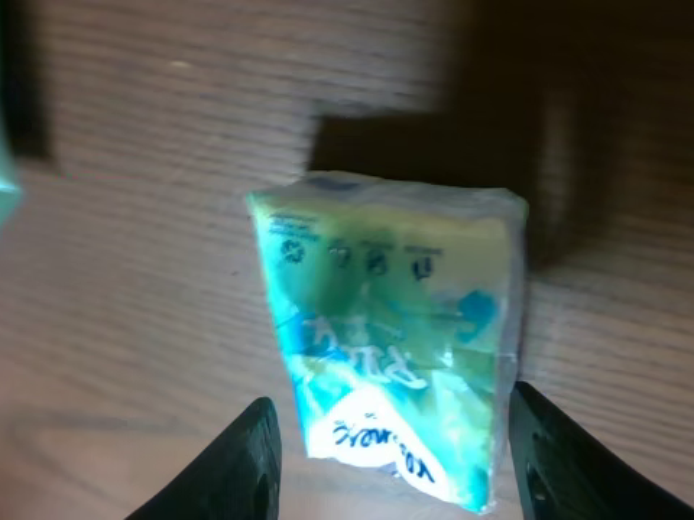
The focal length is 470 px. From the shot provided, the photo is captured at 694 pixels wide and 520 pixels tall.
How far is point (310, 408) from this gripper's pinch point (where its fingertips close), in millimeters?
19

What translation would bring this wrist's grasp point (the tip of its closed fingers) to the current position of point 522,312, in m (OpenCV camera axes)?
(0.036, -0.022, 0.017)

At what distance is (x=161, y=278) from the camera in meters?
0.143

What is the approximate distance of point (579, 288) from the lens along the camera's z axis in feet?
0.347

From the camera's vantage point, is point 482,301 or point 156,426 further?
point 156,426

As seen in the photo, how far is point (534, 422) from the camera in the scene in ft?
0.249

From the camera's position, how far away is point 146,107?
0.117 metres

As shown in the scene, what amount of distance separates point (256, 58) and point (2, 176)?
72 millimetres

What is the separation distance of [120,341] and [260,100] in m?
0.102

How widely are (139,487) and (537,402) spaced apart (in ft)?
0.624

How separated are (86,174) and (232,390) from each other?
0.079 metres

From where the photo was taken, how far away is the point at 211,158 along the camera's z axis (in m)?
0.118

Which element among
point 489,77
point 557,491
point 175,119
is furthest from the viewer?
point 175,119

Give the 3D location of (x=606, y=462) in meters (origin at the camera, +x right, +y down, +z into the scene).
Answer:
(0.035, 0.027, 0.060)

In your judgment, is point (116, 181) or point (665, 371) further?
point (116, 181)

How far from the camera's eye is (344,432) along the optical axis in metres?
0.107

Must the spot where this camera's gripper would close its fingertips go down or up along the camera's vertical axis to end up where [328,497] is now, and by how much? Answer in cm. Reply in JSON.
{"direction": "down", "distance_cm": 5.3}

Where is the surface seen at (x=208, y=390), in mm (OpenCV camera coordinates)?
(-46, 44, 162)

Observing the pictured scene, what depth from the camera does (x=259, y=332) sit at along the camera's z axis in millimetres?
142

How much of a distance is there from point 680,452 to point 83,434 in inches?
8.39

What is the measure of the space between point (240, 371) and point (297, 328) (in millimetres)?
64

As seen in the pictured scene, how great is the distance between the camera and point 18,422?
0.685 ft

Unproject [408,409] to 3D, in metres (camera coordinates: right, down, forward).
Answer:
(0.013, 0.031, 0.097)

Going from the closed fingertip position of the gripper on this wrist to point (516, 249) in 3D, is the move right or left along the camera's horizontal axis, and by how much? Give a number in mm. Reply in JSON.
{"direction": "right", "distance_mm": 25}

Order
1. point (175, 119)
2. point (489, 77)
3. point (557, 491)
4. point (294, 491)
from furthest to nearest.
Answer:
point (294, 491) > point (175, 119) > point (489, 77) > point (557, 491)

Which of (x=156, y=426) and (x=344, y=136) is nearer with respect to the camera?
(x=344, y=136)

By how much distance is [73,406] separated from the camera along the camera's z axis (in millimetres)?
190
